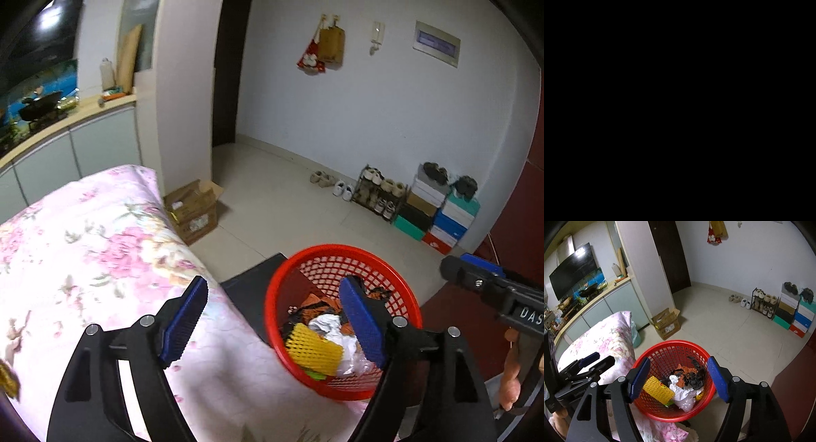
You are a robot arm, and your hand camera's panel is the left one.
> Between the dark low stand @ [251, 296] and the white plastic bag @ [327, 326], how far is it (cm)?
roughly 18.3 cm
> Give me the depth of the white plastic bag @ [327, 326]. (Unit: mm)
roughly 255 mm
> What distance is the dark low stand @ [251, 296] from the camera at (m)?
roughly 0.397 m
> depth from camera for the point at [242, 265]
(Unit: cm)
roughly 104.7 cm
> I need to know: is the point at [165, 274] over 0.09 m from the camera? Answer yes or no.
yes
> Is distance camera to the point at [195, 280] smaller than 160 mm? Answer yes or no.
yes
